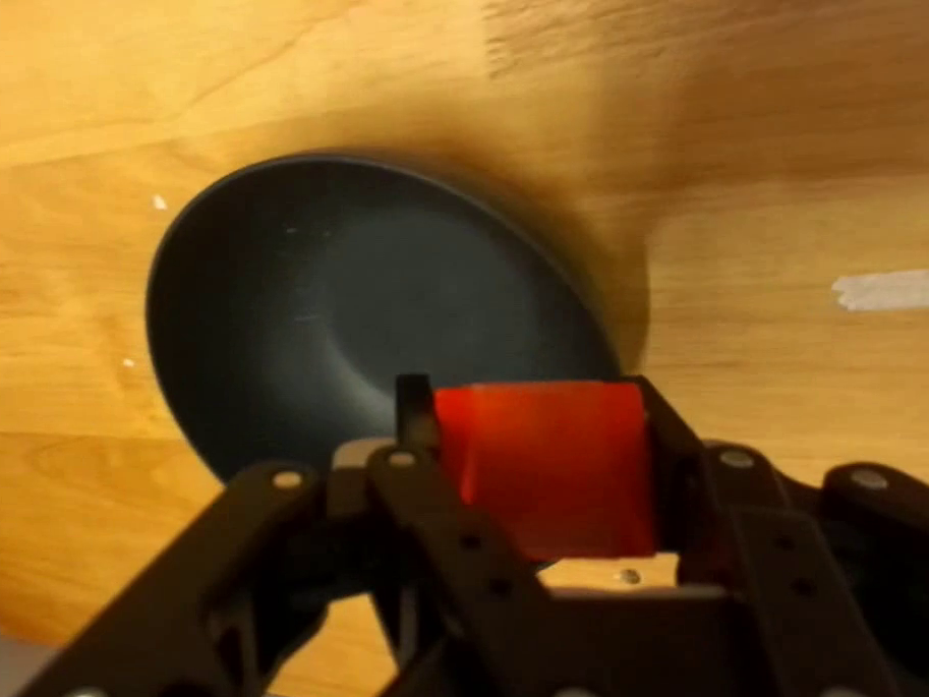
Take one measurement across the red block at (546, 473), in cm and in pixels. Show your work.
Physical size ≈ 3.5 cm
Opposite edges: (542, 382), (551, 561)
Size in the image = √((551 - 542)² + (561 - 382)²) = 179 px
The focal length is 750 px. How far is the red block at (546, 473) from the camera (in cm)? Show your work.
Distance = focal length × physical size / size in the image = 750 × 3.5 / 179 = 14.7 cm
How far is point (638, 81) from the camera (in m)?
0.23
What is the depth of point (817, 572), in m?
0.09
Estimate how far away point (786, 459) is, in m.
0.27
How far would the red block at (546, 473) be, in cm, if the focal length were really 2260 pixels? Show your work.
Distance = focal length × physical size / size in the image = 2260 × 3.5 / 179 = 44.2 cm
